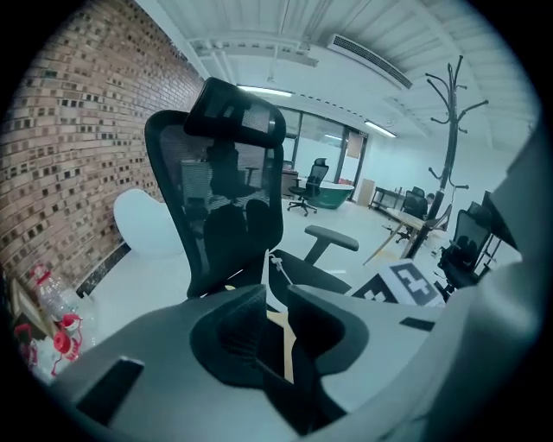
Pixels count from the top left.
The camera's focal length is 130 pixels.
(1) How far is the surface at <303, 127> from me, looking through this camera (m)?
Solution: 5.433 meters.
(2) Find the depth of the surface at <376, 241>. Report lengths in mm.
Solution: 3172 millimeters.
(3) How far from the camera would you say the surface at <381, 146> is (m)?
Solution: 5.516 meters.
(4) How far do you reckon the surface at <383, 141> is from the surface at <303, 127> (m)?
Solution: 4.496 meters.
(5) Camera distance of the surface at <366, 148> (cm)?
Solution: 583.4 centimeters.
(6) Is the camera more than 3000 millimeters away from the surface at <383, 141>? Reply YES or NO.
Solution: YES.
